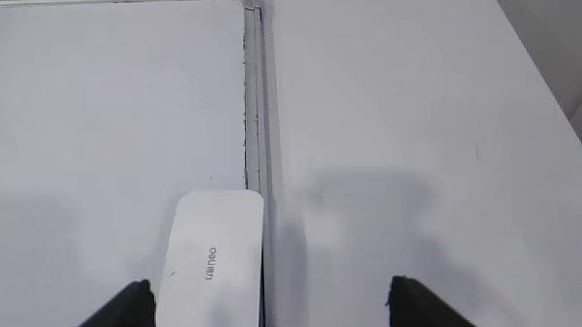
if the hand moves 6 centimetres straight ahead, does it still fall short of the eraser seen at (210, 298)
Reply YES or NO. YES.
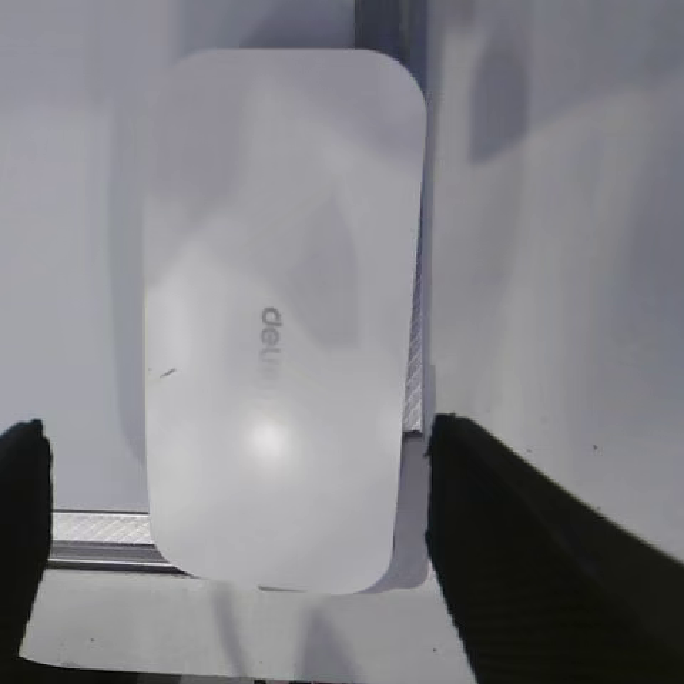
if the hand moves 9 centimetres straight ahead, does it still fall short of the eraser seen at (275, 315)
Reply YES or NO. NO.
